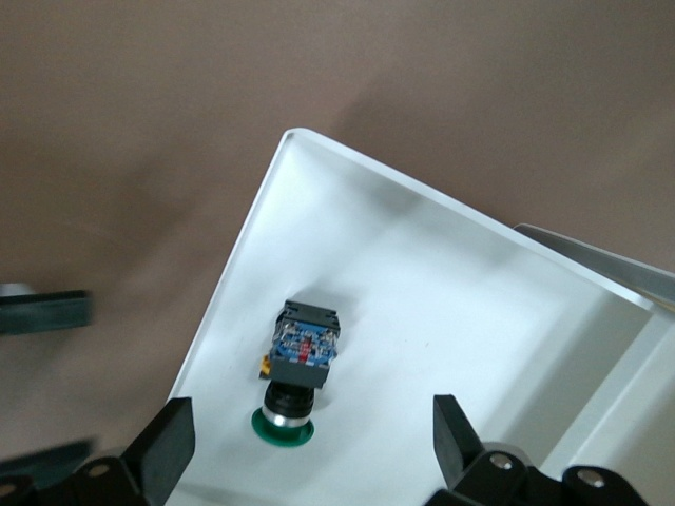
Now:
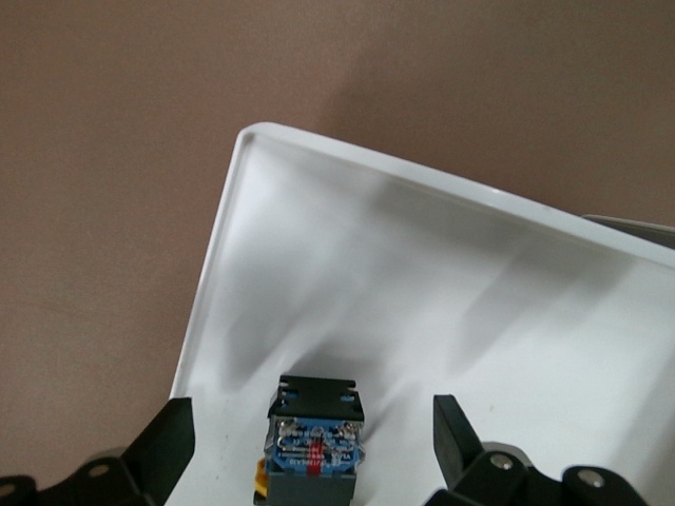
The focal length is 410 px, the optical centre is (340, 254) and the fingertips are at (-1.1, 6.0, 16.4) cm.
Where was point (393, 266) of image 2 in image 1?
[377, 238]
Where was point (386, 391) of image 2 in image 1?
[356, 322]
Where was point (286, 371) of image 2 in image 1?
[290, 297]
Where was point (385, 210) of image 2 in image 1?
[381, 201]
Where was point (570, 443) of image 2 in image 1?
[481, 376]
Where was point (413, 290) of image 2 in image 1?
[387, 254]
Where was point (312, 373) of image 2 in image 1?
[308, 301]
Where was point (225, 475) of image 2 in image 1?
[236, 368]
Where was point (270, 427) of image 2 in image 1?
[278, 327]
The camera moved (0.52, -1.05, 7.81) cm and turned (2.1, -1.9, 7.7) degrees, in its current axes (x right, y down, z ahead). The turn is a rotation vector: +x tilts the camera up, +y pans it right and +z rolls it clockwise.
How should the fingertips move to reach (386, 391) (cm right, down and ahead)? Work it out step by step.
Same point in image 1: (356, 322)
Lens distortion: small
Corrected for the turn = (356, 322) rotated by (-2.1, 1.9, -7.7) degrees = (380, 334)
Shift in y = 334 - 391 = -57 px
Pixels from centre = 334 - 254 = 80 px
Depth = (focal length · move down - pixels from centre · move ahead) / shift = (410 · (-1.05) - 80 · 7.81) / (-57) = (-430.5 - 624.8) / (-57) = -1055.3 / (-57) = 18.5 cm
Right of the camera = (x - centre x) · depth / focal length = (386 - 340) · 18.5 / 410 = 2.1 cm
Down from the camera = (y - centre y) · depth / focal length = (391 - 254) · 18.5 / 410 = 6.2 cm
Offset = (right, down, depth) - fingertips = (2.1, 6.2, 18.5) - (-1.1, 6.0, 16.4) = (3.2, 0.2, 2.1) cm
Would closing now pinch that exact spot? no
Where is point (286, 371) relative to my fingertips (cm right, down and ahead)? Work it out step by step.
Same point in image 1: (290, 297)
Lens distortion: small
Corrected for the turn = (290, 297) rotated by (-2.1, 1.9, -7.7) degrees = (311, 317)
Shift in y = 317 - 371 = -54 px
Pixels from centre = 317 - 254 = 63 px
Depth = (focal length · move down - pixels from centre · move ahead) / shift = (410 · (-1.05) - 63 · 7.81) / (-54) = (-430.5 - 492.03) / (-54) = -922.53 / (-54) = 17.1 cm
Right of the camera = (x - centre x) · depth / focal length = (286 - 340) · 17.1 / 410 = -2.3 cm
Down from the camera = (y - centre y) · depth / focal length = (371 - 254) · 17.1 / 410 = 4.9 cm
Offset = (right, down, depth) - fingertips = (-2.3, 4.9, 17.1) - (-1.1, 6.0, 16.4) = (-1.2, -1.1, 0.7) cm
Would closing now pinch that exact spot? maybe
